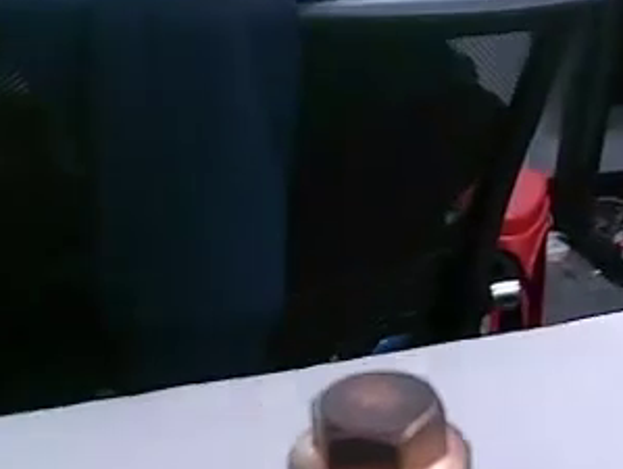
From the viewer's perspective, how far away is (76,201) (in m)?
0.71

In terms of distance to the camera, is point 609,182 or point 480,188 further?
point 609,182

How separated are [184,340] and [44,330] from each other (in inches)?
6.25

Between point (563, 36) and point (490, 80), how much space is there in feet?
0.24

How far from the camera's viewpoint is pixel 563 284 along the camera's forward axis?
7.433ft

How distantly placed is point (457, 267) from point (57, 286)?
1.259 ft

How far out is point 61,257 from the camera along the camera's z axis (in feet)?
2.49

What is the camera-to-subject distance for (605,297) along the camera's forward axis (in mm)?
2195

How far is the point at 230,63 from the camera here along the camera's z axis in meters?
0.63

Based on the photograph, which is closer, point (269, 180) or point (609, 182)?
point (269, 180)

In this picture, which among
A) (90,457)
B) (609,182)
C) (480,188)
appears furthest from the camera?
(609,182)

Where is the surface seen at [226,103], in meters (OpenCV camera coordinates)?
(-0.055, -0.086, 0.642)

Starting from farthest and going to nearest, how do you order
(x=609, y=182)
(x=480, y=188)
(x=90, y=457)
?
1. (x=609, y=182)
2. (x=480, y=188)
3. (x=90, y=457)

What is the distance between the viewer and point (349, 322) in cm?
89.7

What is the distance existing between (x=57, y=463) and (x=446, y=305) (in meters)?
0.48

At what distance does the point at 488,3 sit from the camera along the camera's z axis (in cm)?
72.7

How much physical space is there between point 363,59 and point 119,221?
0.688 feet

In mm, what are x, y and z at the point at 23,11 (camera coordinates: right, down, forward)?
(-174, -135, 620)

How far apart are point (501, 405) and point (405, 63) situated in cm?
27.0

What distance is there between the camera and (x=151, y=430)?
2.012 feet

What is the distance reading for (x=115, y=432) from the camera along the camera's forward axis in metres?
0.61

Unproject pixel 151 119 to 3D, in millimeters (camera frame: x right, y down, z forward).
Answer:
(-103, -74, 641)
